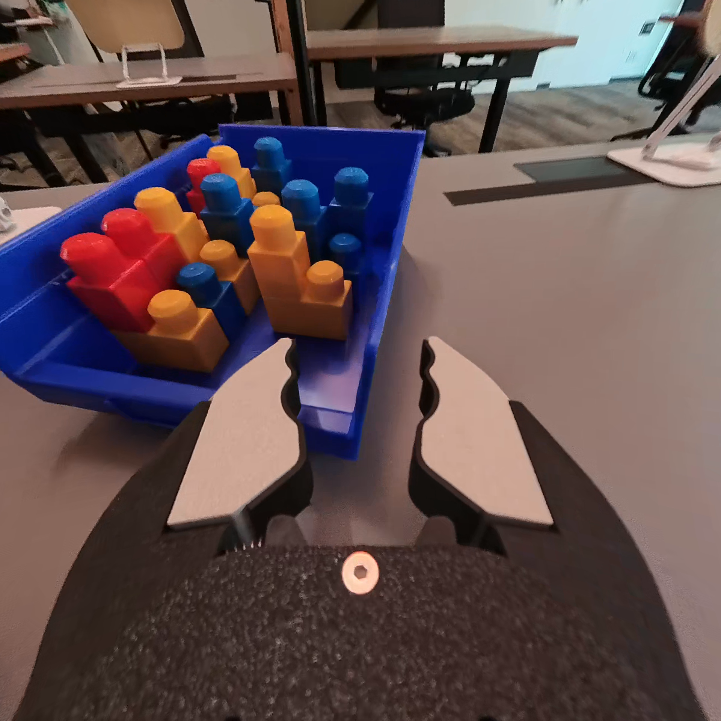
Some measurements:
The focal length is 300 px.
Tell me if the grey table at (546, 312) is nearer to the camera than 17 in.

Yep

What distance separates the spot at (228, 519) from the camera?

2.4 in

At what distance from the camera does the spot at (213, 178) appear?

9.0 in

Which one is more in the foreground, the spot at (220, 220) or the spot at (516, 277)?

The spot at (220, 220)

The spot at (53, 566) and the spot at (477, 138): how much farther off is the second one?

104.3 in

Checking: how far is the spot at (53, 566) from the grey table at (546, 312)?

15.3 in

